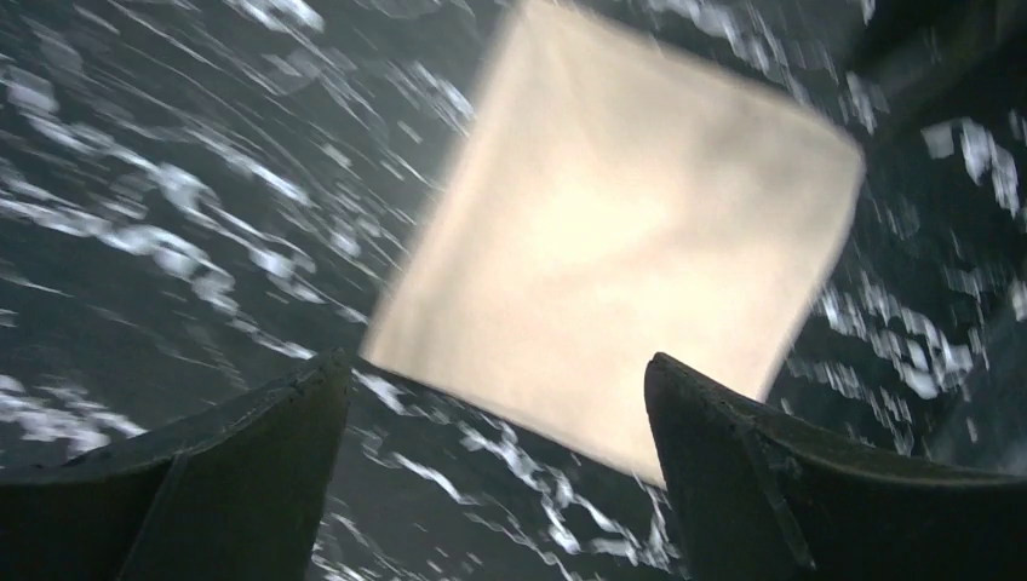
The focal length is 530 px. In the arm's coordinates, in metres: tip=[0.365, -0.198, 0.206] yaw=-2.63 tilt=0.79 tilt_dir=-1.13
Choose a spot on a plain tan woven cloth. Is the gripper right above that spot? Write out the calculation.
Plain tan woven cloth: pixel (636, 230)
Where the gripper would land: (477, 295)
Gap right in the picture ≈ 0.103 m
Gap up in the picture ≈ 0.043 m
Picture right, in the arm's axes = (cos(yaw), sin(yaw)) = (cos(-2.63), sin(-2.63)) = (-0.872, -0.490)
Picture up, in the arm's axes = (-sin(yaw), cos(yaw)) = (0.490, -0.872)
Move = gap right × picture right + gap up × picture up = 0.103 × (-0.872, -0.490) + 0.043 × (0.490, -0.872) = (-0.069, -0.088) m
Target = tip + move = (0.365, -0.198) + (-0.069, -0.088) = (0.296, -0.286) m
Distance to move = √((-0.069)² + (-0.088)²) = 0.112 m
Lined up (within 0.02 m)? 0.112 ≥ 0.02, so no
